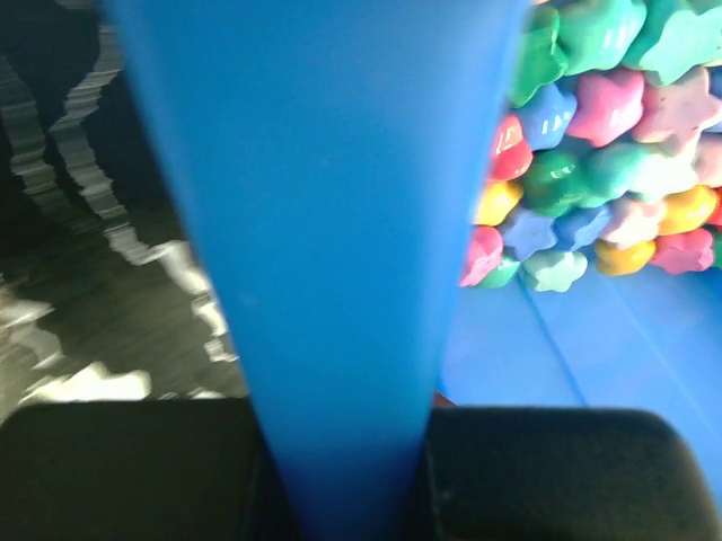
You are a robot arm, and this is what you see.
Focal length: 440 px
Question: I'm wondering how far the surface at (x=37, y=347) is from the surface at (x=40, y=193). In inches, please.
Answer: 2.0

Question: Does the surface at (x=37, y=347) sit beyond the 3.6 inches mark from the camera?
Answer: yes

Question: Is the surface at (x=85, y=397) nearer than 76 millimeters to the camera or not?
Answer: no

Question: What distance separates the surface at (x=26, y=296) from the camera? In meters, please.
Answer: 0.131

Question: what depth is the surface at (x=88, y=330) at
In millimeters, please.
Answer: 149

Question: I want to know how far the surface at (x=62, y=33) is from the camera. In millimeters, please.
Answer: 113

